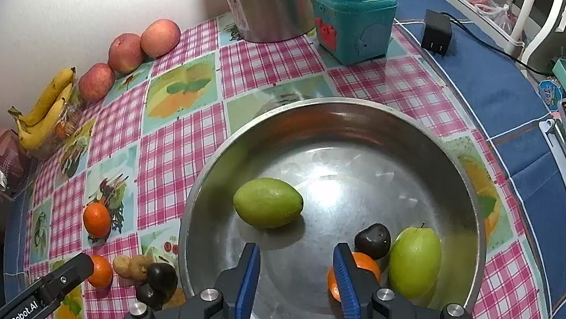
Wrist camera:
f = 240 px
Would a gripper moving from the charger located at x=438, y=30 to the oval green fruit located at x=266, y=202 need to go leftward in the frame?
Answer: yes
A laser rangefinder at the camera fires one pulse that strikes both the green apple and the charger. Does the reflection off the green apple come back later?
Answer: no
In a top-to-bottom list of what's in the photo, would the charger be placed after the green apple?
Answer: no
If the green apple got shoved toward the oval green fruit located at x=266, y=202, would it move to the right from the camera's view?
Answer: no
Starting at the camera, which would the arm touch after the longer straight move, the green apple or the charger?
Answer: the charger
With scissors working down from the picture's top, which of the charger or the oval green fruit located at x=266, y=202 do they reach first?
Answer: the charger
